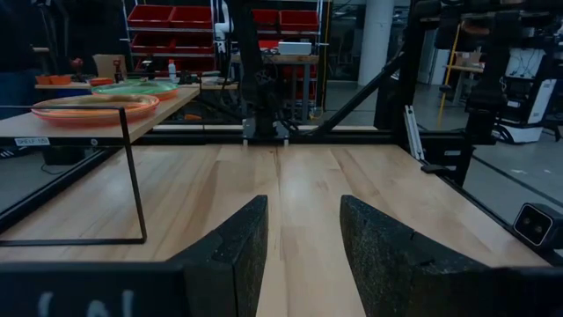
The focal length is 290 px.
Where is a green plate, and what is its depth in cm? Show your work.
Position in the image: (161, 88)
Opposite edges: (98, 87), (177, 87)
Apparent size = 177 - 98 = 79 px
Actual size: about 15.4 cm
Depth = focal length * actual size / apparent size = 290 * 15.4 / 79 = 56.5 cm
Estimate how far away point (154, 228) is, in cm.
40.8
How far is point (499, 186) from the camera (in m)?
2.485
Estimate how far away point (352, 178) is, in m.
0.577
